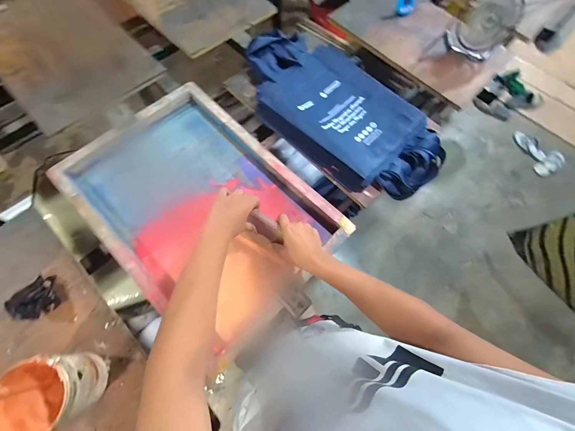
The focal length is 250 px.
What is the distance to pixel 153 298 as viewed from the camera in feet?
1.81

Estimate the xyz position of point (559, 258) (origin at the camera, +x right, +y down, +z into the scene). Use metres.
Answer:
(1.261, 0.199, 1.175)

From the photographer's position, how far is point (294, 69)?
2.661 ft

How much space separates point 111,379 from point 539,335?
87.80 inches

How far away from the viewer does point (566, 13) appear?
1.04m

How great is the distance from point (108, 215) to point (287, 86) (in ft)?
2.02

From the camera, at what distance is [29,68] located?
2.653 ft

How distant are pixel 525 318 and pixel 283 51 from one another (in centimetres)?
208.3

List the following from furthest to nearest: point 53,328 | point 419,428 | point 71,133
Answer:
point 71,133, point 53,328, point 419,428

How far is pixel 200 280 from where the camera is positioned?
0.37 metres

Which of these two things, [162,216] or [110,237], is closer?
[110,237]

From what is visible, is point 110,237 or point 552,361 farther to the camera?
point 552,361

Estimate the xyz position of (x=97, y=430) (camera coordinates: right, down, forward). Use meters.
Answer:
(-0.373, 0.421, 0.497)

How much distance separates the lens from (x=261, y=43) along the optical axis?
770 millimetres

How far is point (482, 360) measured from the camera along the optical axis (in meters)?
0.33

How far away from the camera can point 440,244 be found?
1.83 m

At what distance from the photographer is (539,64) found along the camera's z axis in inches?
74.57

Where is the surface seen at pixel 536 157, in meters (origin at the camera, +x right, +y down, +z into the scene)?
(2.018, -0.474, 2.050)

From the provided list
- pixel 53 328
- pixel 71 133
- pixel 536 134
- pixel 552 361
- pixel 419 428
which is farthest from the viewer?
pixel 536 134

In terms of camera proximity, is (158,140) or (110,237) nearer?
(110,237)

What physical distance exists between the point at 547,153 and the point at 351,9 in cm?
208.8

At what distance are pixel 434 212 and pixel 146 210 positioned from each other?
1893mm

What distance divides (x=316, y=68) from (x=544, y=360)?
2164 mm
